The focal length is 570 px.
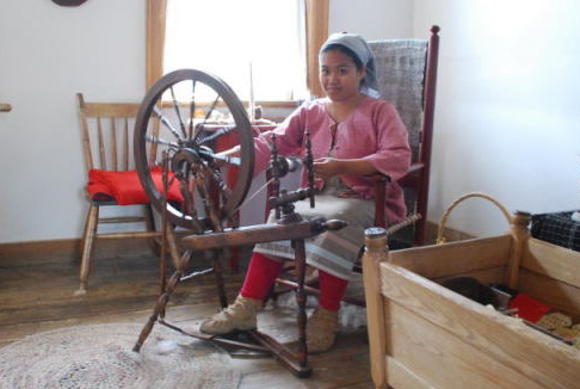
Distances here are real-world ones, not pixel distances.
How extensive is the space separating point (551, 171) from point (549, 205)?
0.15 m

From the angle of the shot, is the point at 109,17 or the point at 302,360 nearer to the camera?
the point at 302,360

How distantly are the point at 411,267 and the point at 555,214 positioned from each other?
82cm

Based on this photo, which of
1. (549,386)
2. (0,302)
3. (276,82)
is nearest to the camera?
(549,386)

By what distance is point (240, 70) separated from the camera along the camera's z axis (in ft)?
10.4

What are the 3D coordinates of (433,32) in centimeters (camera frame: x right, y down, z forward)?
(59, -66, 235)

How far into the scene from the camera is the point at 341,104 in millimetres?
2112

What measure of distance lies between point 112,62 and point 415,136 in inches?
60.3

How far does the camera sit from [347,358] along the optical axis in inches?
75.7

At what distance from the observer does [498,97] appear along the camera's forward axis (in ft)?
8.93

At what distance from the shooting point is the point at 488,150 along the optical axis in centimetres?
280

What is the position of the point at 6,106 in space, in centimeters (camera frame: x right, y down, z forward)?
(-121, -37, 240)

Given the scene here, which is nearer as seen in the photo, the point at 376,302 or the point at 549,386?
the point at 549,386

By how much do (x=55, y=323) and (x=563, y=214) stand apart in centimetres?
185

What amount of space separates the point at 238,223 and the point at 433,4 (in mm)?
1655

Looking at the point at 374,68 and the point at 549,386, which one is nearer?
the point at 549,386

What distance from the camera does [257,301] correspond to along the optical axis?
199 cm

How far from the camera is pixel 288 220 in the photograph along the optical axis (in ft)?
5.54

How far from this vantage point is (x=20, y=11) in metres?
2.65

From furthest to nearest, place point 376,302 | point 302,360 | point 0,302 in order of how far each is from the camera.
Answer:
point 0,302, point 302,360, point 376,302

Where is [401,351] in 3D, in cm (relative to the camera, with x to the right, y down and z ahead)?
(25, 35, 131)

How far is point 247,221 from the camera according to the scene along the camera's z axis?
3.11 m

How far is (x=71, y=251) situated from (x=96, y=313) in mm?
772
